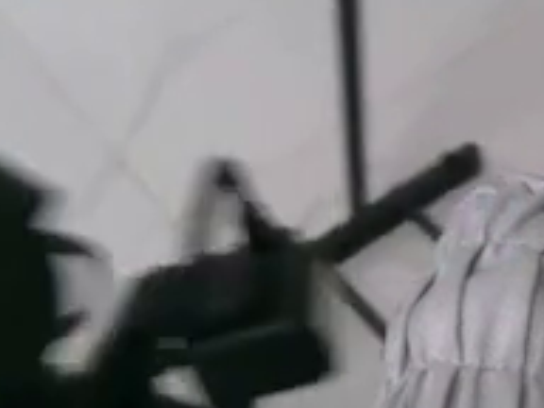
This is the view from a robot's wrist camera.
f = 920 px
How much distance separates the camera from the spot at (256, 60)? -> Around 1.40m.
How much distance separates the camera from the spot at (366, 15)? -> Around 1.44m.
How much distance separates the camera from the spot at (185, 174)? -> Around 1.30m.
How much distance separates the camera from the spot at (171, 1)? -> Around 1.49m.
